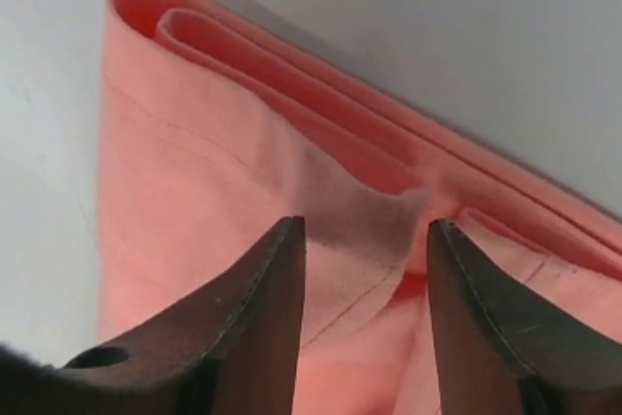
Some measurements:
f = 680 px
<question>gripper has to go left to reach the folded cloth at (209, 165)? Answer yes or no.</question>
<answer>Yes</answer>
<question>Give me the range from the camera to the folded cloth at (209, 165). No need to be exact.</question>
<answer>Approx. 7 inches</answer>
